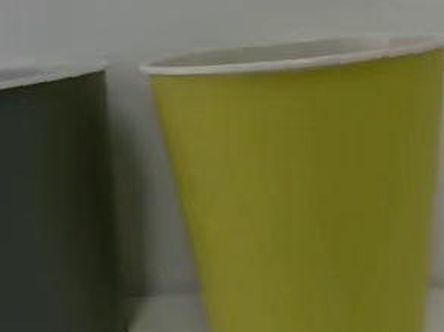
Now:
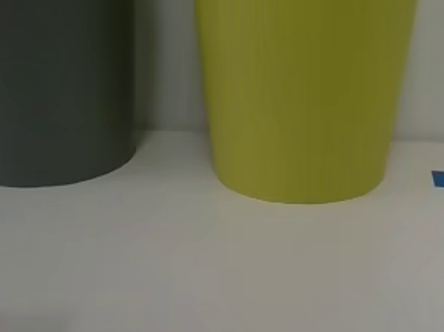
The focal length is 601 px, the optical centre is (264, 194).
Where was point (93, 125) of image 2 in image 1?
[71, 320]
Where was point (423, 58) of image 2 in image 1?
out of view
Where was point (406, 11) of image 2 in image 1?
[426, 170]
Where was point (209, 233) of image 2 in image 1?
out of view
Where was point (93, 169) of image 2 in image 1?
out of view
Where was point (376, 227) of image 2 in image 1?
out of view
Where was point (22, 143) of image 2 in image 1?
out of view
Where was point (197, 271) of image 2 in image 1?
out of view
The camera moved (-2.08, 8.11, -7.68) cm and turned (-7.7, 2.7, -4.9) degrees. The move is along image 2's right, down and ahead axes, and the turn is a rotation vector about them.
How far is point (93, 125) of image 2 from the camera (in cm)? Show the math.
Match in image 1: (71, 320)
Lens distortion: small
Without the rotation = (71, 320) rotated by (7.7, -2.7, 4.9) degrees = (36, 221)
Disparity in y = 221 - 125 = 96 px
Pixels from centre = 221 - 194 = 27 px
Depth = (focal length * move down - pixels from centre * move ahead) / disparity = (601 * 8.11 - 27 * (-7.68)) / 96 = (4874.11 - (-207.36)) / 96 = 5081.47 / 96 = 52.9 cm
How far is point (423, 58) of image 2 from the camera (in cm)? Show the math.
Match in image 1: out of view, so can't triangulate
Estimated depth ≈ 60.5 cm
